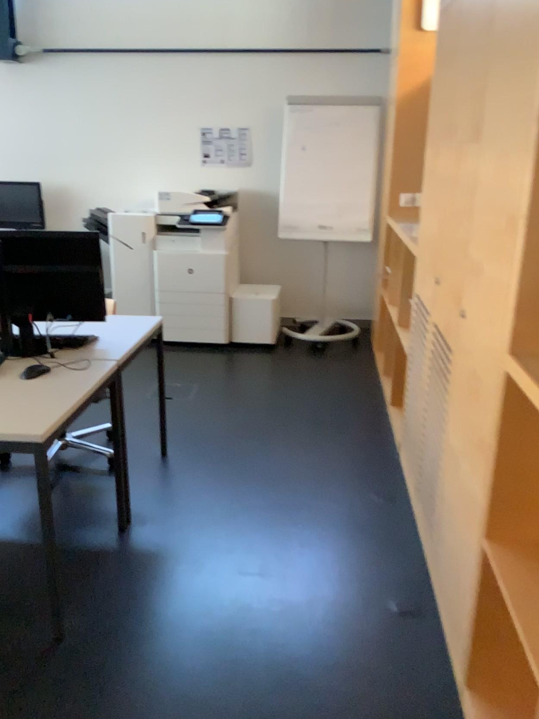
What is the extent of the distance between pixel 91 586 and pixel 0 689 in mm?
503

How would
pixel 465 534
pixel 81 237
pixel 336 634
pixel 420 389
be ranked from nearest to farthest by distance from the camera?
pixel 465 534 < pixel 336 634 < pixel 81 237 < pixel 420 389

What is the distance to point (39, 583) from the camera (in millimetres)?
2451

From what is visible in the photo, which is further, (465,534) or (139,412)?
(139,412)

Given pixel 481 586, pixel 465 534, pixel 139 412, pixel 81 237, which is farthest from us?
pixel 139 412

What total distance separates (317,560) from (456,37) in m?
2.01

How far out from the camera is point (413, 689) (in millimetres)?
2029

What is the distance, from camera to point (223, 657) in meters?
2.14

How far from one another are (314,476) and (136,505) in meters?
0.87

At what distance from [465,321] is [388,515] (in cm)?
113

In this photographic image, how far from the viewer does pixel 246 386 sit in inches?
180

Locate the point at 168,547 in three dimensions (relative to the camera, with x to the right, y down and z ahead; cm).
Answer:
(-40, 75, 271)

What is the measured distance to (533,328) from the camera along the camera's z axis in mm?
1585

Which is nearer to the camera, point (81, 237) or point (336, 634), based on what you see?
point (336, 634)

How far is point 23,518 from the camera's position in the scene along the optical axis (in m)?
2.85

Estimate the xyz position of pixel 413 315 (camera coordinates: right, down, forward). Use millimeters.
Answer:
(706, -216, 3350)

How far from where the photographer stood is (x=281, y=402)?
14.1 ft

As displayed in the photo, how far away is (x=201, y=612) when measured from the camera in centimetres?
234

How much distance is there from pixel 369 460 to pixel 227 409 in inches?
40.4

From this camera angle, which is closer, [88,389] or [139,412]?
[88,389]

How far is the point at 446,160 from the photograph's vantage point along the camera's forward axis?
2667mm

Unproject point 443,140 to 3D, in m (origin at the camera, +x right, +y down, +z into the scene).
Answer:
(0.70, -0.88, 2.76)

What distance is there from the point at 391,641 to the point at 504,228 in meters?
1.35
